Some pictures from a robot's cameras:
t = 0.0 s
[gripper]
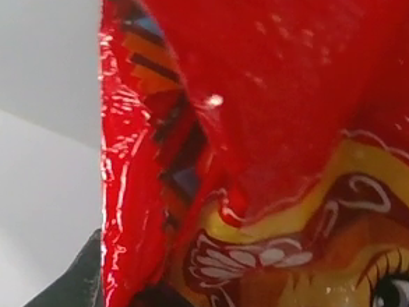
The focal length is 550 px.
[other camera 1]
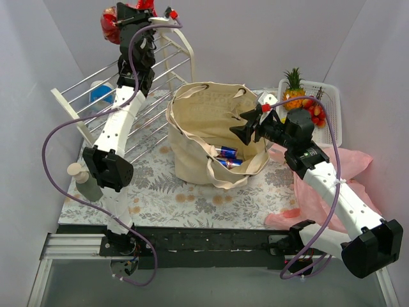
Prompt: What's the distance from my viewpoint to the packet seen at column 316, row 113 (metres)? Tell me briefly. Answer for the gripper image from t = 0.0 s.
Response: 0.121 m from the camera.

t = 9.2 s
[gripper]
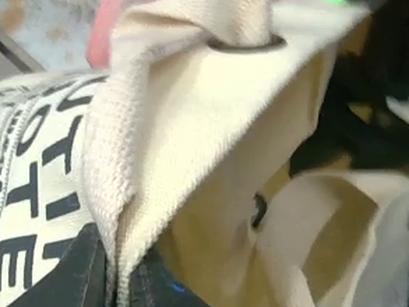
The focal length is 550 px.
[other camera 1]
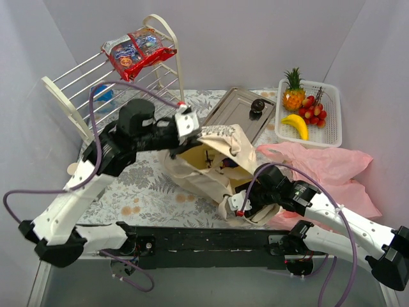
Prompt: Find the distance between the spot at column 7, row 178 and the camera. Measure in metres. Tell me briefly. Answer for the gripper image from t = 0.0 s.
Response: Its depth is about 0.536 m.

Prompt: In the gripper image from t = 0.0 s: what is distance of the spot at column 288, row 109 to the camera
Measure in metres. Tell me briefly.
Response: Approximately 0.117 m.

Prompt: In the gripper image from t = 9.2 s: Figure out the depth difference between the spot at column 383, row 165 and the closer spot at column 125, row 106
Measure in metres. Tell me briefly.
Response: The gap is 0.180 m.

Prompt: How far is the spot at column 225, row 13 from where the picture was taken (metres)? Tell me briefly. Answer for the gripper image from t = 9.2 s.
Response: 0.172 m.

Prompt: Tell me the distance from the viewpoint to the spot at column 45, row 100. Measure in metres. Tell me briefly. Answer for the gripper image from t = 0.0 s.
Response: It's roughly 0.535 m from the lens.

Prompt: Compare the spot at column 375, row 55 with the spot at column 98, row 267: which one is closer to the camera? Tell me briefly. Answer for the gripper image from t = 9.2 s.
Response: Pretty sure it's the spot at column 98, row 267.

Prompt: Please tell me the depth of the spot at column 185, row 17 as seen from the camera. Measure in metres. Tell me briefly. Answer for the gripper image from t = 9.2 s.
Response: Its depth is about 0.172 m.

